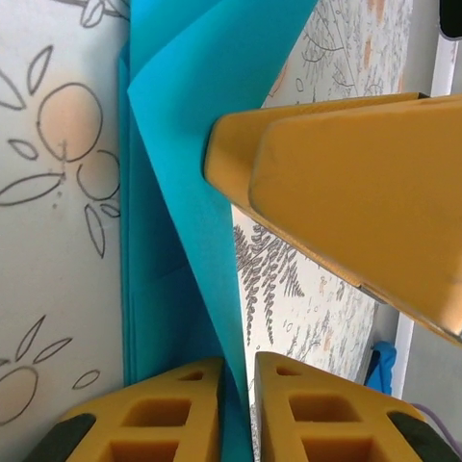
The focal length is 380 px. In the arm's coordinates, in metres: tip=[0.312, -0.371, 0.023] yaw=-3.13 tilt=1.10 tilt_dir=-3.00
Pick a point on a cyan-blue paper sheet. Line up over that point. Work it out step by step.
Cyan-blue paper sheet: pixel (202, 60)
Going straight down, the gripper lands at: (202, 360)
Offset right in the picture ≈ 0.003 m
Offset up in the picture ≈ 0.071 m
Picture right, in the arm's axes = (cos(yaw), sin(yaw)) = (cos(-3.13), sin(-3.13)) = (-1.000, -0.012)
Picture up, in the arm's axes = (-sin(yaw), cos(yaw)) = (0.012, -1.000)
Move = offset right * picture right + offset up * picture up = 0.003 * (-1.000, -0.012) + 0.071 * (0.012, -1.000) = (-0.002, -0.071) m
Target = tip + move = (0.312, -0.371) + (-0.002, -0.071) = (0.310, -0.442) m
Length of the move = sqrt((-0.002)^2 + (-0.071)^2) = 0.071 m
Lined up before the move (within 0.02 m)? 0.071 >= 0.02, so no
